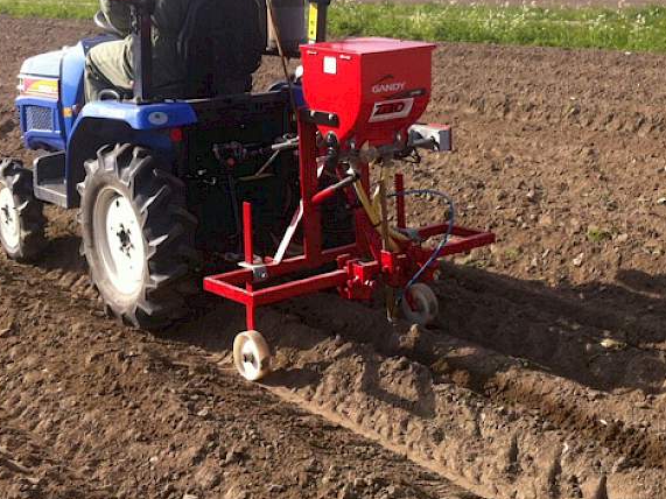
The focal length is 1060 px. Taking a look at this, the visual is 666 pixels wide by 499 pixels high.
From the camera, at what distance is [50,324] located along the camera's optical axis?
5.91 metres

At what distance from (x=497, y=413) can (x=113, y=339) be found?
2.22 meters

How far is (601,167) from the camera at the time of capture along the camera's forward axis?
8.77 m

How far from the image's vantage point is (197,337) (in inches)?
232

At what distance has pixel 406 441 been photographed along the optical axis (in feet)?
15.0

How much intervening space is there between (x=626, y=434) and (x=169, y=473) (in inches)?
75.0

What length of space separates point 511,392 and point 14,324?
2789 millimetres

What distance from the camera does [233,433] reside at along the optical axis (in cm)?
454

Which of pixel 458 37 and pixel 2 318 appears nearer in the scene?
pixel 2 318

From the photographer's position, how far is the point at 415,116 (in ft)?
16.6

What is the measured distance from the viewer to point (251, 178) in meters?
5.66

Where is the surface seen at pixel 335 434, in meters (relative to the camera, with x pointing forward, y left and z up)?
(4.65, -0.01, -0.81)

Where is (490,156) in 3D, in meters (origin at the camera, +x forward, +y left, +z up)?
(9.41, -1.41, 0.83)

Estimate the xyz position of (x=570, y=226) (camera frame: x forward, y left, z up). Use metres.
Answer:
(7.07, -1.61, 0.15)

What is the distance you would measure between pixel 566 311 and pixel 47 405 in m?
2.80

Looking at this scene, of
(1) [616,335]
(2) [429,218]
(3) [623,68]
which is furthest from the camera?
(3) [623,68]

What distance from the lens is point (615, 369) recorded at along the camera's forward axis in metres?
4.99

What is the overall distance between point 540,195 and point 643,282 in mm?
1735

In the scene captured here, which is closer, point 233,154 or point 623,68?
point 233,154

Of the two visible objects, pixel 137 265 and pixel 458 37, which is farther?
pixel 458 37

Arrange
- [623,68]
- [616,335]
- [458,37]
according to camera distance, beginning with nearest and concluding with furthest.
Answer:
[616,335] → [623,68] → [458,37]

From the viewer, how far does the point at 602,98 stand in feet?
36.6

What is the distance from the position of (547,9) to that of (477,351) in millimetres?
18642
